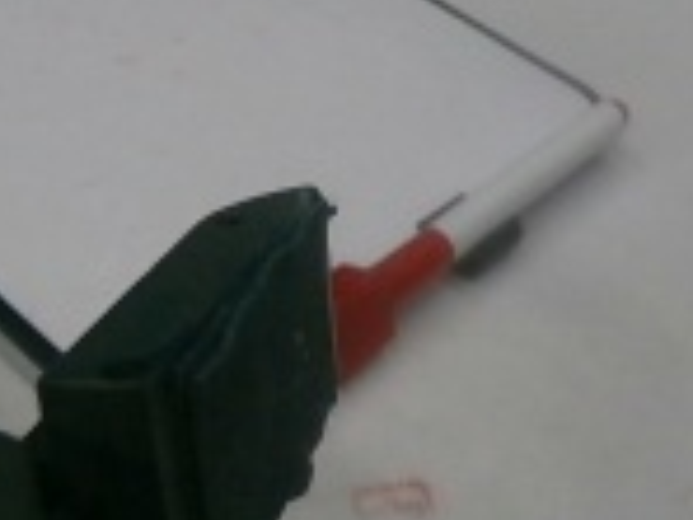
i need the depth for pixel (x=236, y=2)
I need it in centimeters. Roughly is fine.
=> 30 centimeters, roughly.
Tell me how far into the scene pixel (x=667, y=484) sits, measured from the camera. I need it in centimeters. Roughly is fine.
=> I'd say 19 centimeters.
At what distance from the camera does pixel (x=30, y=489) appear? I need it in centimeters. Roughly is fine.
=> Pixel (x=30, y=489) sits about 7 centimeters away.
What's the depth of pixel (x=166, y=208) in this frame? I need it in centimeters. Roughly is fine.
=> Around 24 centimeters.
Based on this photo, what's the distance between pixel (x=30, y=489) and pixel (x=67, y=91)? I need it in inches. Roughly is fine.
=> About 8 inches.
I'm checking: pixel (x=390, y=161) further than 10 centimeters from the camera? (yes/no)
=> yes
